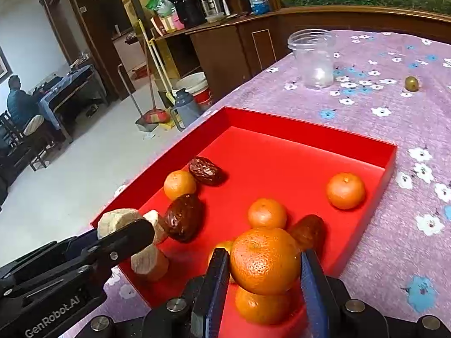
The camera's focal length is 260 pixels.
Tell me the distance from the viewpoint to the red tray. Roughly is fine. Approx. 286 mm.
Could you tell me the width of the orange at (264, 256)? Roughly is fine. Approx. 31 mm.
